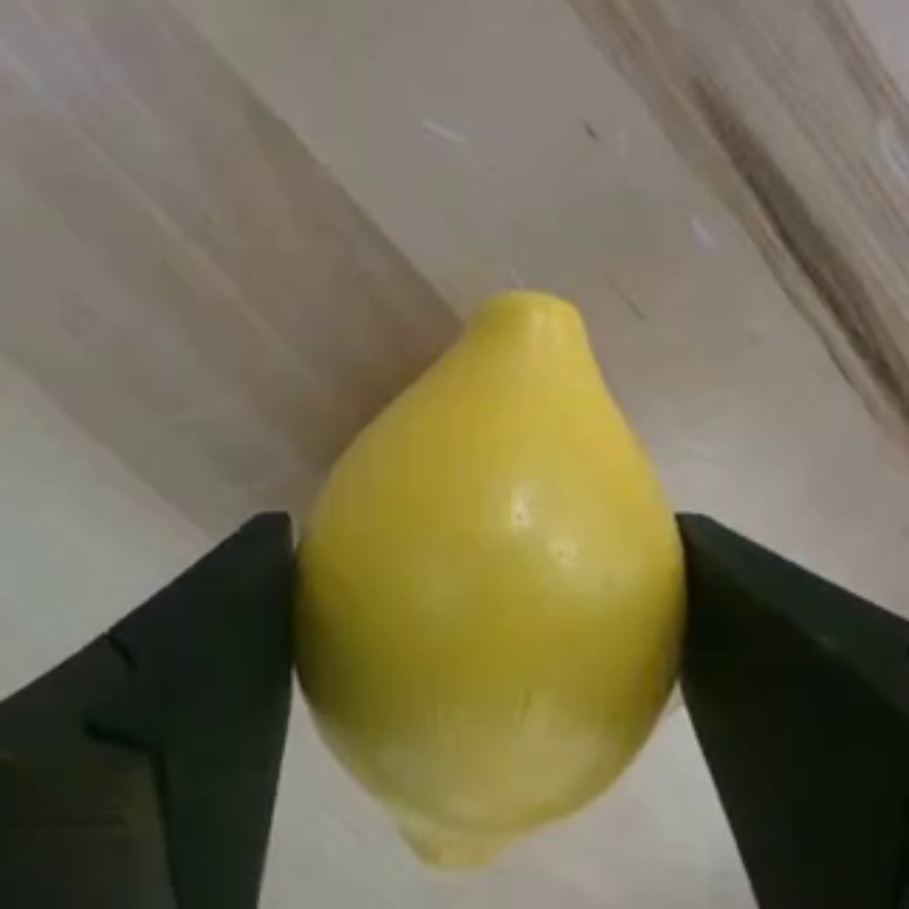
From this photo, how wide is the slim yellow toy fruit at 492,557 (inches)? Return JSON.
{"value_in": 1.6}
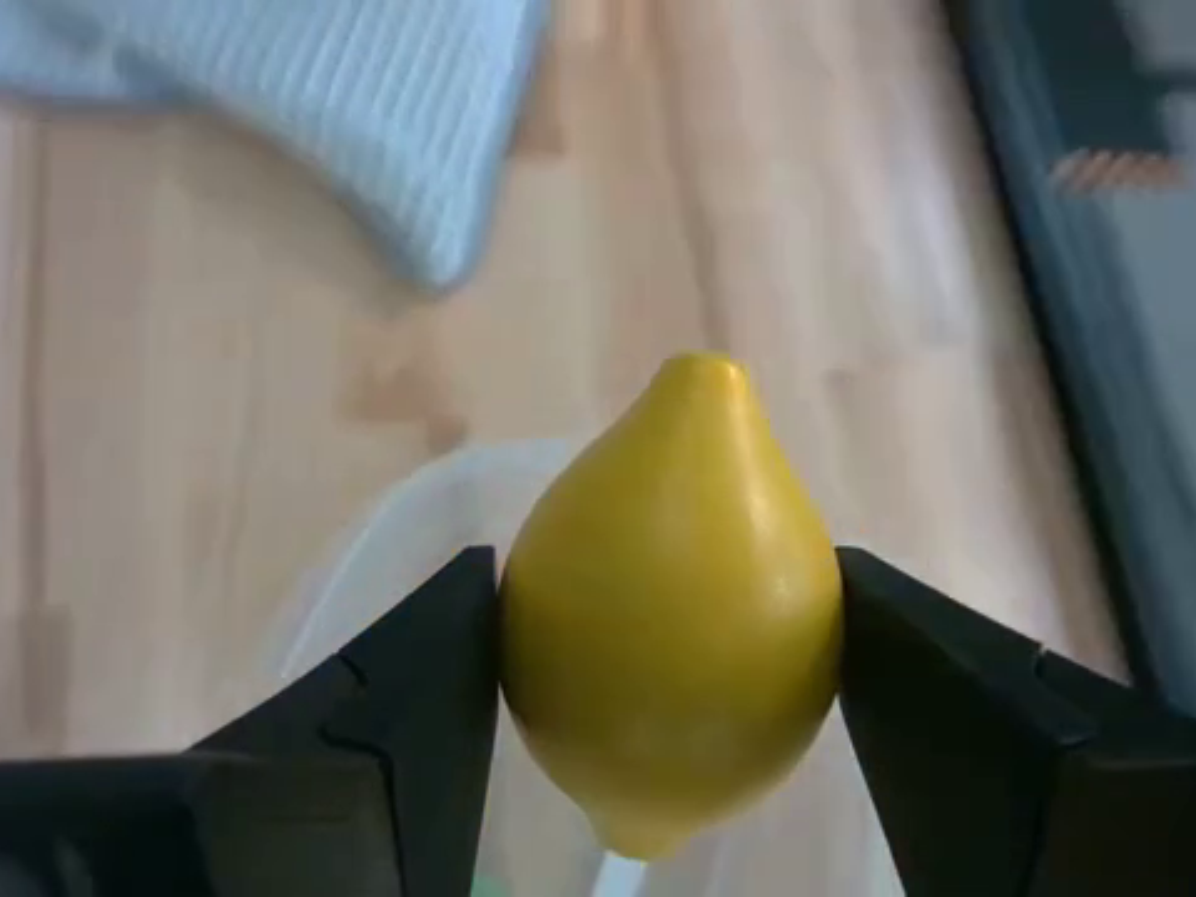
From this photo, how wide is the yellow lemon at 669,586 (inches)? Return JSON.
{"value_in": 1.6}
